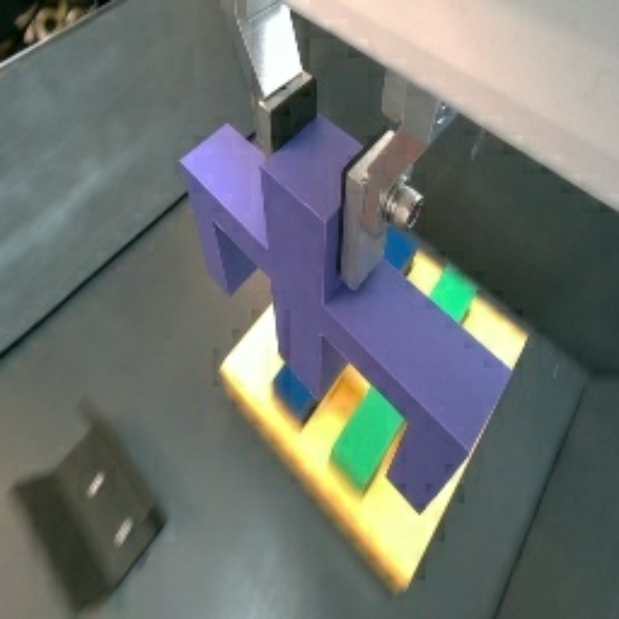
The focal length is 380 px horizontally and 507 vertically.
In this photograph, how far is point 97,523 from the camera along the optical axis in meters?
0.370

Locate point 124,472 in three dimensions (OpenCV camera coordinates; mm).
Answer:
(-176, 121, 370)

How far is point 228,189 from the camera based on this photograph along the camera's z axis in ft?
0.573

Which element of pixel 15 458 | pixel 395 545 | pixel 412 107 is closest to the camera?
pixel 412 107

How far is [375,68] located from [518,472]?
0.385 m

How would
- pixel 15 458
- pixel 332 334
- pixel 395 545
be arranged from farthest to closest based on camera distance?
pixel 15 458 → pixel 395 545 → pixel 332 334

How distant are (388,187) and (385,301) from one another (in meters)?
0.045

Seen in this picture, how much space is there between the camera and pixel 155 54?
0.539 meters

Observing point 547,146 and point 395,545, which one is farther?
point 395,545

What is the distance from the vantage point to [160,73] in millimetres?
544

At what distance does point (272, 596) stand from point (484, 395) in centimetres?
29.8

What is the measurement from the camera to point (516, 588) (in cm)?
33.7

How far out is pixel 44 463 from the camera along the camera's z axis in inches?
15.81

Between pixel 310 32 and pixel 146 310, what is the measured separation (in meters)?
0.356

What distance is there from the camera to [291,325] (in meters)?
0.181

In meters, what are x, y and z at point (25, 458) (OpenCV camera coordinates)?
(-0.300, 0.121, 0.404)

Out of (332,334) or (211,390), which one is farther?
(211,390)

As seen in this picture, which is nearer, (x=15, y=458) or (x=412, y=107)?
(x=412, y=107)

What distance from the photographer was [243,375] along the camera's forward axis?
1.256 feet

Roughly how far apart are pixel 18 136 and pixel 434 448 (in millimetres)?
547

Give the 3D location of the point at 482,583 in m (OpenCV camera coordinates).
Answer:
(0.169, 0.194, 0.350)

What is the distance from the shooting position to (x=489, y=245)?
1.507ft

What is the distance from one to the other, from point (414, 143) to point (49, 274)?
0.515 meters
